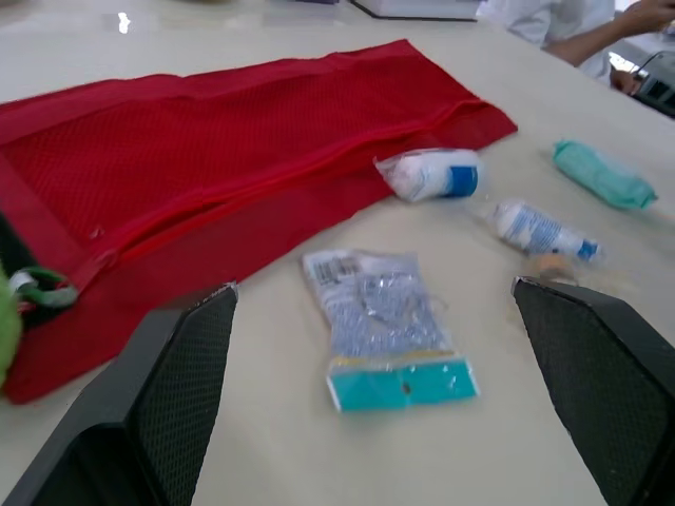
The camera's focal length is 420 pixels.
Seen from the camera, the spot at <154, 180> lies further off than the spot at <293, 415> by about 6 centimeters.
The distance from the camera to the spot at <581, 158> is 37 centimeters.
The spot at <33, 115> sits 24 centimeters from the camera.
